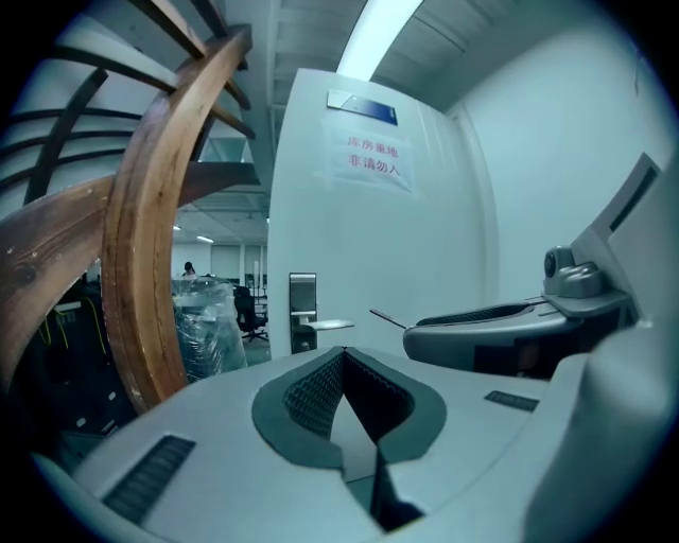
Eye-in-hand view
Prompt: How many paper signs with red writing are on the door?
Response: One

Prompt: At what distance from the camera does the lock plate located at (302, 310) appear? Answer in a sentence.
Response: The lock plate located at (302, 310) sits 15.9 in from the camera.

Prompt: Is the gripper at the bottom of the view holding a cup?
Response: No

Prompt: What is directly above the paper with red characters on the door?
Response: A small blue and white plate is on the door above the paper.

